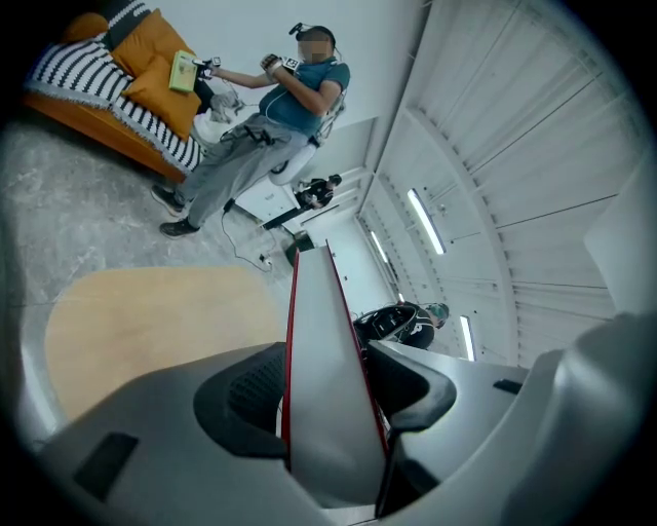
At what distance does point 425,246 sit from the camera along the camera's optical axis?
131.42 inches

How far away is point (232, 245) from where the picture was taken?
1.630 m

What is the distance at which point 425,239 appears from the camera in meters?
3.240

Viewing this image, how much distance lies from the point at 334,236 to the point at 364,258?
110.4cm

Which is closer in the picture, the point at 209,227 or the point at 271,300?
the point at 271,300

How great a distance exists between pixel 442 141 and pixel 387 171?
6.289 feet

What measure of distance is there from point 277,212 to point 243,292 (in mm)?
2026

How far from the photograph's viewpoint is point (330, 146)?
2.370 m

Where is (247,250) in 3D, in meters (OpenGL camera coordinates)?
(-1.062, 0.211, -1.888)

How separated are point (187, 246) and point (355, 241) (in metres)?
4.038

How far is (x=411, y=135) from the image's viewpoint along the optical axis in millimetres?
1826

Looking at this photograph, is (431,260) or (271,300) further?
(431,260)

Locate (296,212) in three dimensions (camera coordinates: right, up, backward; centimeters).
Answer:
(-59.3, 97.8, -267.6)

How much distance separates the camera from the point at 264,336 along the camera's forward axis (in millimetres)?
627

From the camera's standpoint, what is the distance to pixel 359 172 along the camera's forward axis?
137.42 inches

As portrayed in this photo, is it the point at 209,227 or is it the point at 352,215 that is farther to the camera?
the point at 352,215

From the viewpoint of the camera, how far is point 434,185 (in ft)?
6.949
